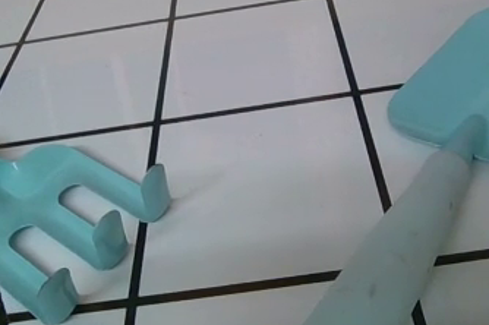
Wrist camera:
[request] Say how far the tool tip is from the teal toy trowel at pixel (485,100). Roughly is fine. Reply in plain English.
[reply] From the fingertips, the distance to the teal toy trowel at pixel (485,100) comes to 0.18 m.
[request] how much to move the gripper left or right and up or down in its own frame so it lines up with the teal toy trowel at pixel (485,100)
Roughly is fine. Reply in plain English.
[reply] The alignment correction needed for the teal toy trowel at pixel (485,100) in the gripper's own frame is 0.09 m right and 0.04 m down.
